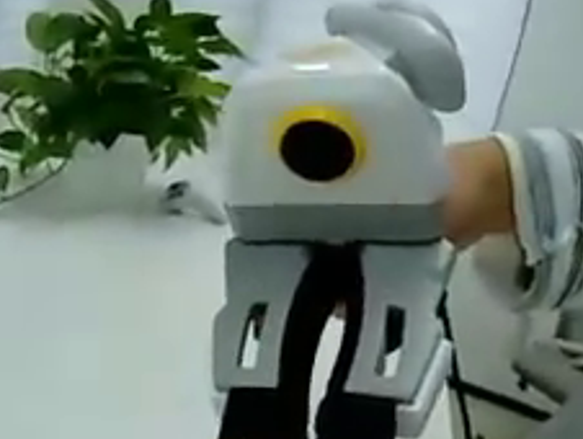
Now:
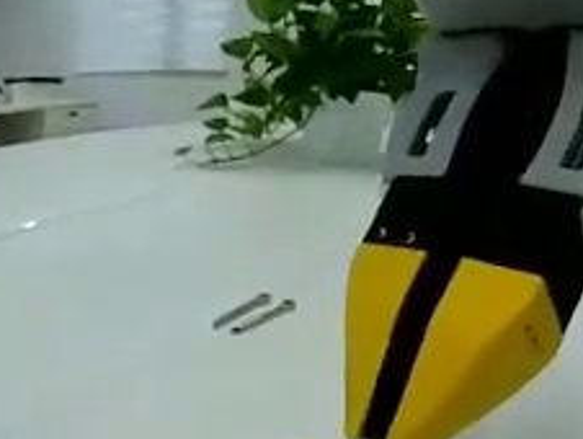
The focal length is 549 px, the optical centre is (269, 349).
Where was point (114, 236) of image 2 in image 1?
out of view
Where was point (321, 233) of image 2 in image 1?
[29, 326]
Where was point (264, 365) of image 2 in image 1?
out of view
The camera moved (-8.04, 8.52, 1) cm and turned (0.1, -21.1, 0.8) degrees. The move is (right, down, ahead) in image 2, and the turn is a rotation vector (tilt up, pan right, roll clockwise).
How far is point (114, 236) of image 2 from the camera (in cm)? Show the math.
Match in image 1: out of view, so can't triangulate
Depth by eye ≈ 43.1 cm
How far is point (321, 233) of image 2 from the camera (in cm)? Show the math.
Match in image 1: (29, 326)
Lens distortion: too large to triangulate
Depth by eye ≈ 47.5 cm
